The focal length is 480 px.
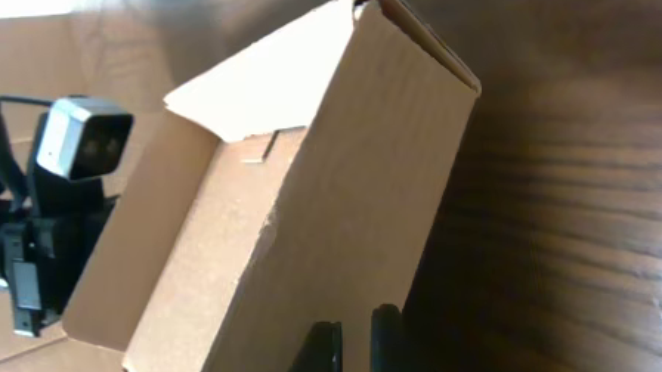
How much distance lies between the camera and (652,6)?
94mm

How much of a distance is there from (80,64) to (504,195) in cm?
96.7

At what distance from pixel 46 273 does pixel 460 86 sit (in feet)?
0.808

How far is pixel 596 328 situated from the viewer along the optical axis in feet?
0.408

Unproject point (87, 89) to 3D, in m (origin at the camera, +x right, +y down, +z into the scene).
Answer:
(-0.463, -0.185, 0.912)

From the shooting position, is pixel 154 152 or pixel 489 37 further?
pixel 154 152

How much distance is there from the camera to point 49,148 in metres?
0.266

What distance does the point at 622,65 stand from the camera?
101mm

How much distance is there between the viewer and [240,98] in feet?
0.639

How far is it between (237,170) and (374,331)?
6.39 inches

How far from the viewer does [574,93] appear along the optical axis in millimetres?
112

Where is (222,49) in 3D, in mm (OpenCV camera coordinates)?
(-66, -83, 289)

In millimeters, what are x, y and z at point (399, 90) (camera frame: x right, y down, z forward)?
(16, -22, 110)

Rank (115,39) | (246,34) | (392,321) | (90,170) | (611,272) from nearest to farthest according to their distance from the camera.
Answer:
(392,321), (611,272), (246,34), (90,170), (115,39)

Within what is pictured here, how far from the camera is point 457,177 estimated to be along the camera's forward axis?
0.152m

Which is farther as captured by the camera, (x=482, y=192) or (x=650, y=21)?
(x=482, y=192)

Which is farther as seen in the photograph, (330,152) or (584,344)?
(584,344)

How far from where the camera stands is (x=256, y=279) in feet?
0.323

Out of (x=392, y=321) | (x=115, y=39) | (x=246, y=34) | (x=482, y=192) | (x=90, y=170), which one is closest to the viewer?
(x=392, y=321)

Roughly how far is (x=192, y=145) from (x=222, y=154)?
0.73 inches

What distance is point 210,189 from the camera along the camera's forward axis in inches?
10.01

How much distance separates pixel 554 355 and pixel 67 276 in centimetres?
25.2

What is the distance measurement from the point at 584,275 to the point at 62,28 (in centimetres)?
100.8
